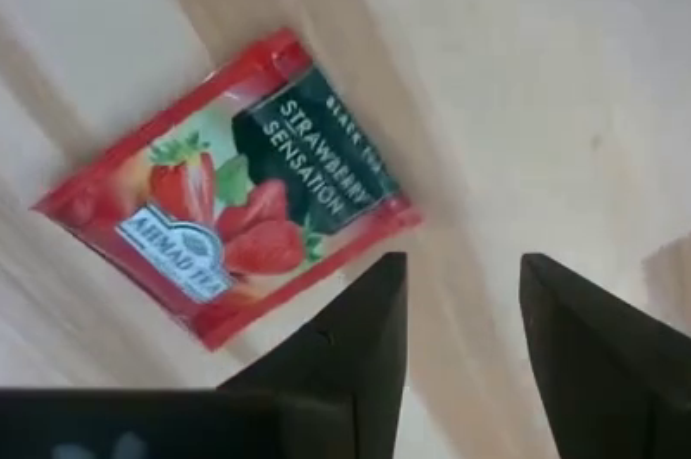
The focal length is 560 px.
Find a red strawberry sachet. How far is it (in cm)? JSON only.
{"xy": [242, 195], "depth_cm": 14.7}
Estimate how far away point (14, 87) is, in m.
0.125
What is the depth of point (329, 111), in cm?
14.3
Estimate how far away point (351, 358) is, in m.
0.065
